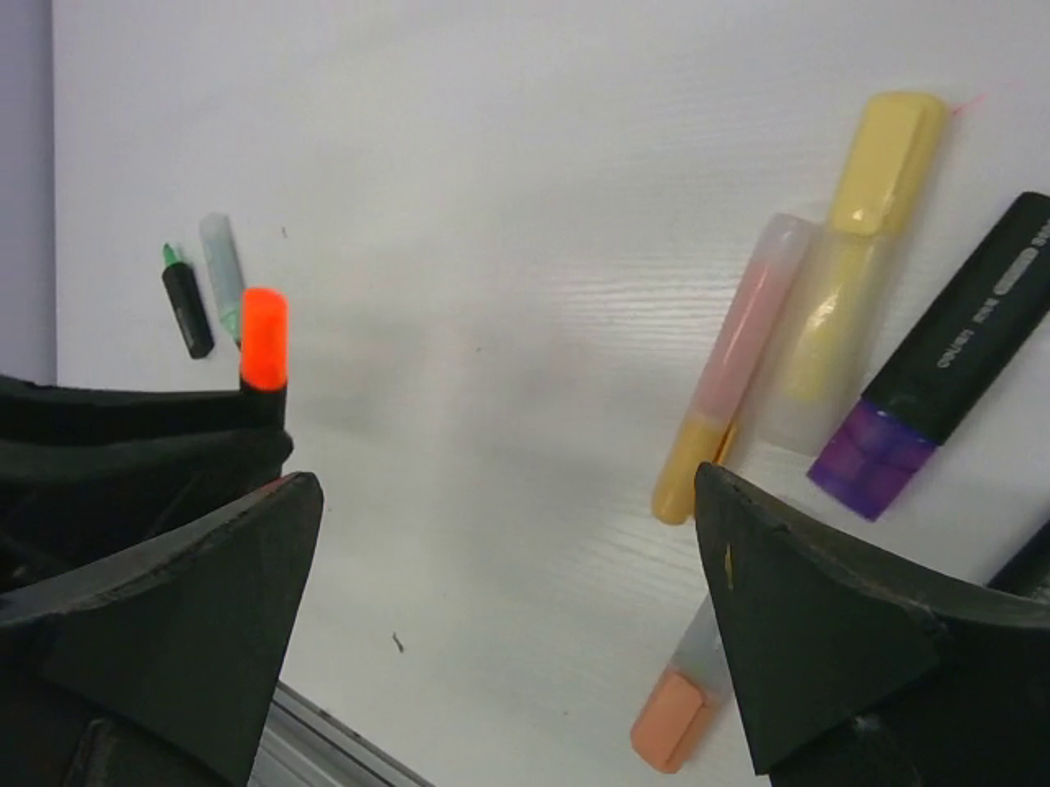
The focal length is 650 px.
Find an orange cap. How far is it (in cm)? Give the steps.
Pixel: (264, 310)
Edges: (264, 289), (264, 391)
Apparent size = 391 - 289 = 102 px
True size ≈ 3.9 cm
Distance = focal length * true size / apparent size = 650 * 3.9 / 102 = 24.9 cm
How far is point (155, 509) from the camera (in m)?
0.23
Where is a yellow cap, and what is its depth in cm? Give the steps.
Pixel: (903, 123)
Edges: (862, 234), (913, 92)
Apparent size = sqrt((913 - 862)^2 + (234 - 92)^2) = 151 px
True size ≈ 4.2 cm
Distance = focal length * true size / apparent size = 650 * 4.2 / 151 = 18.1 cm
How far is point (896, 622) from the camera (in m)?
0.07
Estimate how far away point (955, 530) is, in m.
0.20
